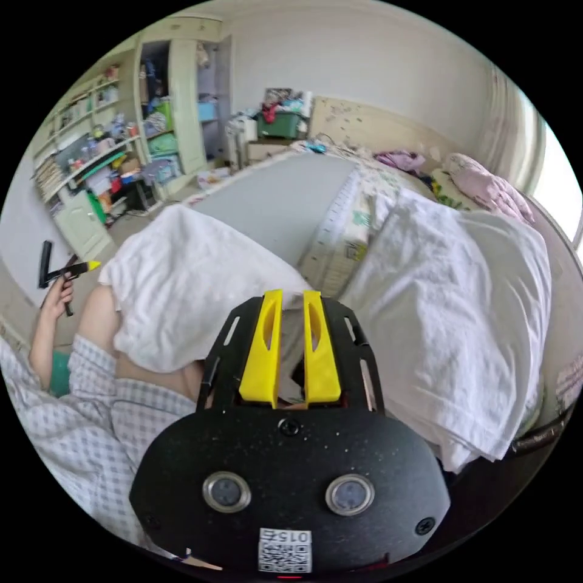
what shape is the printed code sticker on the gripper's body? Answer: it's roughly square.
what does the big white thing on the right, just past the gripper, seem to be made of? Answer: it looks like it's made of soft fabric.
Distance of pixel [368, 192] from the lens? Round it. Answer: 72 centimeters
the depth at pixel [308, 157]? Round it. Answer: 108 centimeters
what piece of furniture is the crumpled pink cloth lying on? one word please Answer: bed
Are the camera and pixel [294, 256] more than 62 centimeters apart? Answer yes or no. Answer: no
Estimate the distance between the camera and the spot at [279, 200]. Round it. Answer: 56 centimeters
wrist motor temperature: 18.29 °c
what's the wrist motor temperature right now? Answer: 18.29 °c
